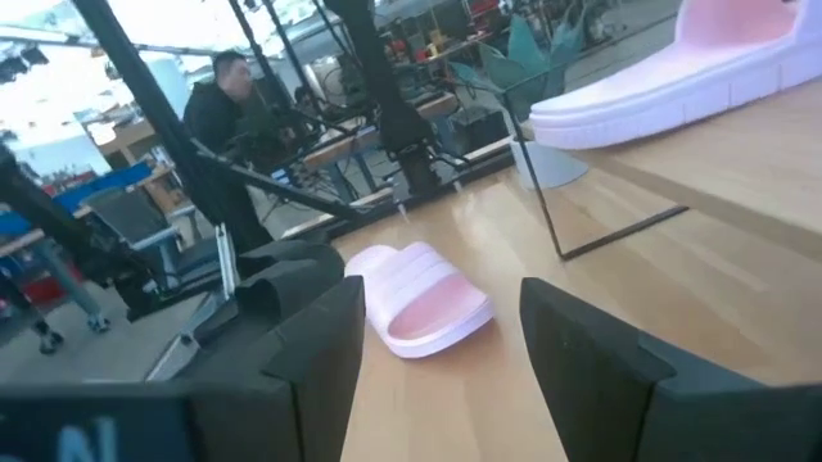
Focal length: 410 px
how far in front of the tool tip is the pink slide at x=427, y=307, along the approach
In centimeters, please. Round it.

24cm

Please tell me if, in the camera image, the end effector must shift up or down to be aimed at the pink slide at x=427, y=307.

down

